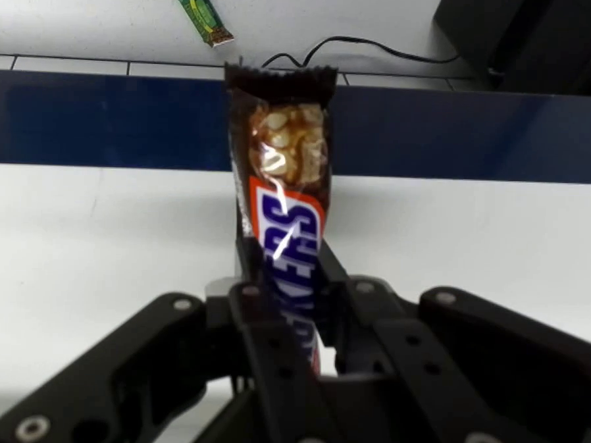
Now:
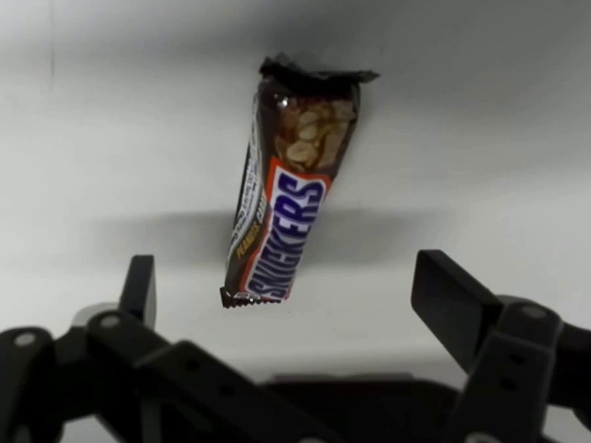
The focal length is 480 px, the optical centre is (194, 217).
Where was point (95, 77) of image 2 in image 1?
[123, 212]
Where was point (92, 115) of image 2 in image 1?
[116, 231]
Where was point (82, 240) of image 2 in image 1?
[92, 303]
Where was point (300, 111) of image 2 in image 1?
moved
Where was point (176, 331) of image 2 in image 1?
hidden
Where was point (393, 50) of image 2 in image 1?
hidden
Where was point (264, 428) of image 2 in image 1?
on the gripper
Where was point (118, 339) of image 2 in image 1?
on the gripper
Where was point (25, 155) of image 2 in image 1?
[63, 250]
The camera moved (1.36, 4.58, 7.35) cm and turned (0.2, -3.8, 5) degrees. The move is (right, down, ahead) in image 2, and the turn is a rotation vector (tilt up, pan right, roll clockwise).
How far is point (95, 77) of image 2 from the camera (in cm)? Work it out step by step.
In image 1: (123, 212)
Lens distortion: small
Without the rotation = (123, 212) rotated by (-0.2, 3.8, -5) degrees = (155, 218)
Shift in y = 218 - 77 = 141 px
Pixels from centre = 218 - 217 = 1 px
Depth = (focal length * move down - pixels from centre * move ahead) / shift = (480 * 4.58 - 1 * 7.35) / 141 = (2198.4 - 7.35) / 141 = 2191.05 / 141 = 15.5 cm
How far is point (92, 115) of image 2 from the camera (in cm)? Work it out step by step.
In image 1: (116, 231)
Lens distortion: small
Without the rotation = (116, 231) rotated by (-0.2, 3.8, -5) degrees = (150, 238)
Shift in y = 238 - 115 = 123 px
Pixels from centre = 238 - 217 = 21 px
Depth = (focal length * move down - pixels from centre * move ahead) / shift = (480 * 4.58 - 21 * 7.35) / 123 = (2198.4 - 154.35) / 123 = 2044.05 / 123 = 16.6 cm
